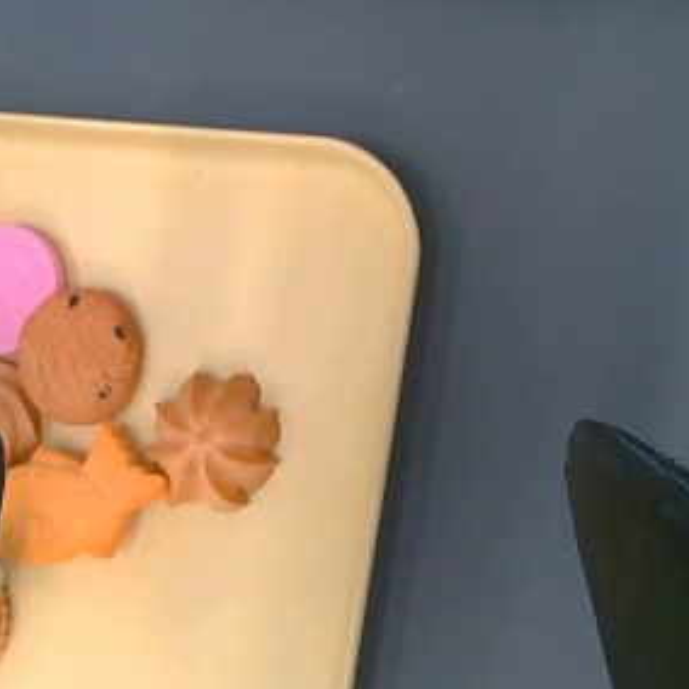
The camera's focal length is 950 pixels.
**Should the orange fish-shaped cookie at x=66, y=505 be moved right or left so that it lands in the horizontal middle of the photo?**
right

**Is the brown round cookie at x=81, y=343 small enough across to fit between gripper fingers set to 6.1 cm? (Y/N)**
Y

**What vertical direction in the picture is the orange fish-shaped cookie at x=66, y=505 from the brown round cookie at x=81, y=343, up or down?**
down

**Which way must the brown round cookie at x=81, y=343 move to be centred horizontally in the photo, right or left?**
right

